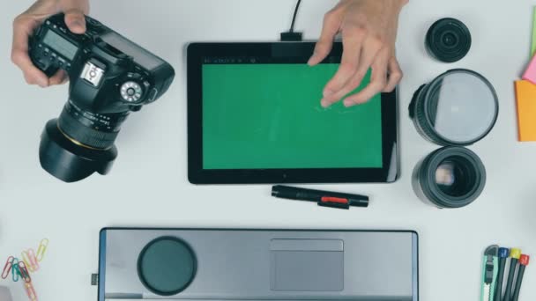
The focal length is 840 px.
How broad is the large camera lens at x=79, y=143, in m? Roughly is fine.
0.08 metres
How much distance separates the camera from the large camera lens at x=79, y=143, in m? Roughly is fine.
0.91 metres
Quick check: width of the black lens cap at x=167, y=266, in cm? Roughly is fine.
7 centimetres
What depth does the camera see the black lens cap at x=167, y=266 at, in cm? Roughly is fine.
100 centimetres
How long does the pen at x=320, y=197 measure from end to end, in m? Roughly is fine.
0.12 metres
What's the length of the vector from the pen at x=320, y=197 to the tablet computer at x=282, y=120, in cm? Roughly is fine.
10 centimetres
